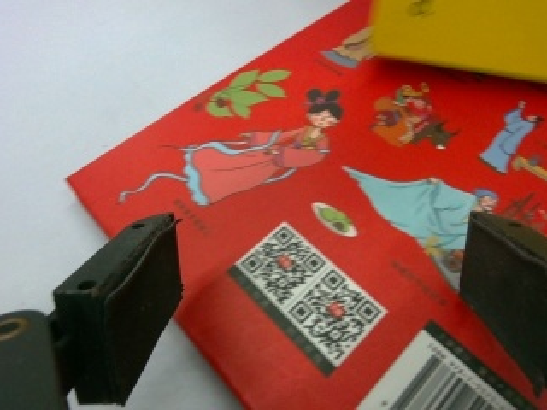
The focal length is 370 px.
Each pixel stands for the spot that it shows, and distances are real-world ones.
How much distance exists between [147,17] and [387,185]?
0.174 m

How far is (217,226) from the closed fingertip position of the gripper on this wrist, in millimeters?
35

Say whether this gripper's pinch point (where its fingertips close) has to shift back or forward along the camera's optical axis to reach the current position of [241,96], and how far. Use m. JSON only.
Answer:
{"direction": "forward", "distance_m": 0.042}

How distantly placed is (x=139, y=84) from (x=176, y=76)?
0.018m

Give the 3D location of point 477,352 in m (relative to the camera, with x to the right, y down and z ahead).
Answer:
(0.053, 0.038, 0.092)

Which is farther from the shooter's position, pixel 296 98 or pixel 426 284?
pixel 296 98

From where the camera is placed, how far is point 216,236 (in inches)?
4.68

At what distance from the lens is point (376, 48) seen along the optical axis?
0.142 m

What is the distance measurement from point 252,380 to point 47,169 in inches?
4.84

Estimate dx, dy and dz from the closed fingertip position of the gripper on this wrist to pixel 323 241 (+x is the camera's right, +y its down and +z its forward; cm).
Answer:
(0.0, 0.5, 0.2)

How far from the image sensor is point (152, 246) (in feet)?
0.251

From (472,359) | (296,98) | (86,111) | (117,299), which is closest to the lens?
(117,299)

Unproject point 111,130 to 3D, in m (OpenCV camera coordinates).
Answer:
(-0.071, -0.033, 0.166)

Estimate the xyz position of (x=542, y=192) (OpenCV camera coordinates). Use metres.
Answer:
(0.089, -0.004, 0.117)

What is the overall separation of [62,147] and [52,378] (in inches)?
5.43

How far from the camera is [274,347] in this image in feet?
0.324

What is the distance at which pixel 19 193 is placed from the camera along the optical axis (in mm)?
151

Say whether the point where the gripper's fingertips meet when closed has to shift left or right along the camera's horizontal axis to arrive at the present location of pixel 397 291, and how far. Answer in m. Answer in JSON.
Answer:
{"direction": "right", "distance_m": 0.019}

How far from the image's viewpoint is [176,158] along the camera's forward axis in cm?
13.9

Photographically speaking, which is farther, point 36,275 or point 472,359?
point 36,275

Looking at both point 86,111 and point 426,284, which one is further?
point 86,111

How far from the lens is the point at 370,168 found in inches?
5.03

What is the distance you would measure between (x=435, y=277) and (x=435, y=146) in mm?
51

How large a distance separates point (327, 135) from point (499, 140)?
0.205 feet

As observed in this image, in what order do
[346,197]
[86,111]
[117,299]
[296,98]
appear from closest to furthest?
[117,299], [346,197], [296,98], [86,111]

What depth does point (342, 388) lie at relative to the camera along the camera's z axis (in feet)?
0.300

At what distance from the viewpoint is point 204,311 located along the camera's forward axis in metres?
0.106
